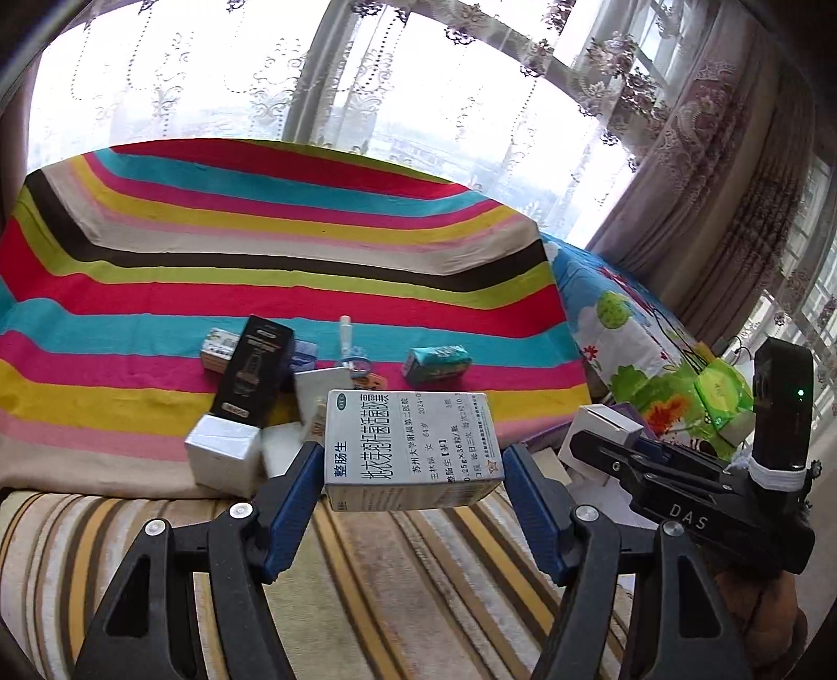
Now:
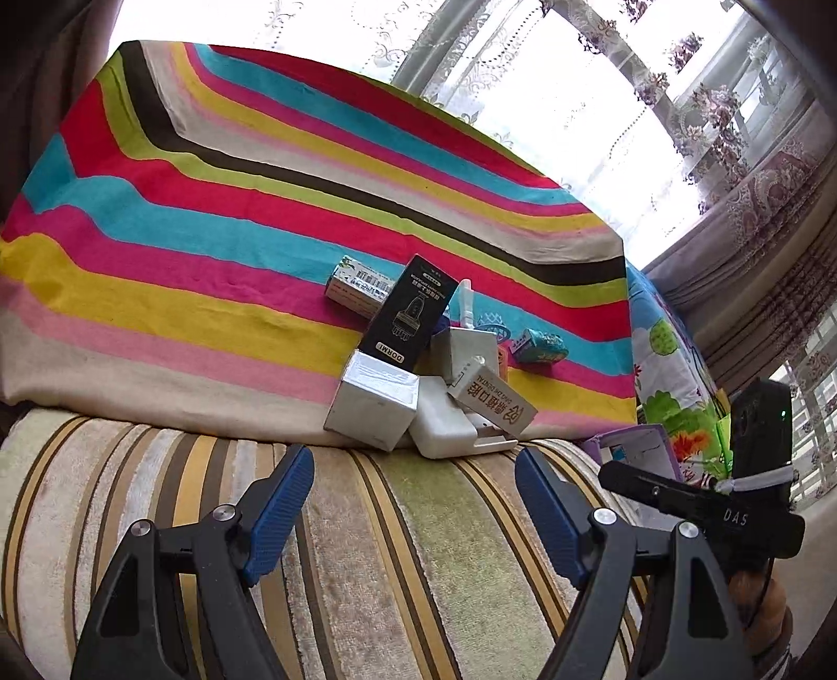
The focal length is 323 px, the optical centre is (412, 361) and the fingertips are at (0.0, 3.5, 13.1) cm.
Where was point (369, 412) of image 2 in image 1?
[216, 467]
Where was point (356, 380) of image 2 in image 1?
[198, 441]
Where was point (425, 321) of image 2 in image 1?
[267, 374]
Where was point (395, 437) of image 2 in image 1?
[245, 485]
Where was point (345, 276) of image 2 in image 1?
[211, 347]
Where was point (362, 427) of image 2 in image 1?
[220, 480]
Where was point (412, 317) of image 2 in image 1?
[251, 374]
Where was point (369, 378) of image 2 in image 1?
[210, 437]
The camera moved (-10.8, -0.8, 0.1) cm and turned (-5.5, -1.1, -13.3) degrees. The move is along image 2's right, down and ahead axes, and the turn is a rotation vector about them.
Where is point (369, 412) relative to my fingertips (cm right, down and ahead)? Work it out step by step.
Match in image 1: (216, 467)
Lens distortion: too large to triangulate
Depth by eye ≈ 17.5 cm
Right of the camera = (x − centre x) × depth ÷ focal length = (369 − 412) × 17.5 ÷ 323 = -2.3 cm
Down from the camera = (y − centre y) × depth ÷ focal length = (412 − 361) × 17.5 ÷ 323 = 2.8 cm
Offset = (right, down, depth) − fingertips = (-2.3, 2.8, 17.5) − (0.0, 3.5, 13.1) = (-2.3, -0.7, 4.4) cm
Would closing now pinch that exact spot? no
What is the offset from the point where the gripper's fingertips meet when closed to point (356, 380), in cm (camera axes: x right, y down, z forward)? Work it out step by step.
Match in image 1: (198, 441)
Lens distortion: too large to triangulate
Depth by eye ≈ 17.1 cm
Right of the camera = (x − centre x) × depth ÷ focal length = (356 − 412) × 17.1 ÷ 323 = -3.0 cm
Down from the camera = (y − centre y) × depth ÷ focal length = (380 − 361) × 17.1 ÷ 323 = 1.0 cm
Offset = (right, down, depth) − fingertips = (-3.0, 1.0, 17.1) − (0.0, 3.5, 13.1) = (-3.0, -2.5, 4.0) cm
Would closing now pinch that exact spot? no
